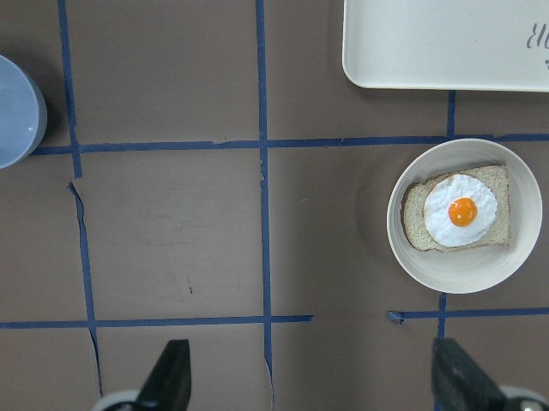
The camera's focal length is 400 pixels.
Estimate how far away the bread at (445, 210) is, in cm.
50.8
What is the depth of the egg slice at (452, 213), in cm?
49.9
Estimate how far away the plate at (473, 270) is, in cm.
51.9
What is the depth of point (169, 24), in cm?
48.7
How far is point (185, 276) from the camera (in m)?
0.535
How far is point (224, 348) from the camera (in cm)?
55.1
